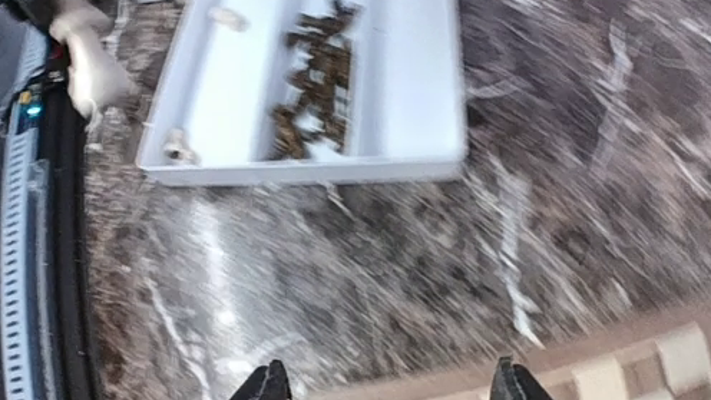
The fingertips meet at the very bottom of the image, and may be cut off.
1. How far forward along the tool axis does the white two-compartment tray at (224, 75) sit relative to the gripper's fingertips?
The forward distance from the fingertips along the tool axis to the white two-compartment tray at (224, 75) is 373 mm.
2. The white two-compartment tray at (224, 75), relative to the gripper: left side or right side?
The white two-compartment tray at (224, 75) lies to the gripper's left.
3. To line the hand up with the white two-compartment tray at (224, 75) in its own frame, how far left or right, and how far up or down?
In gripper coordinates, pointing the fingers straight at the white two-compartment tray at (224, 75) calls for a shift of 159 mm left and 51 mm down.
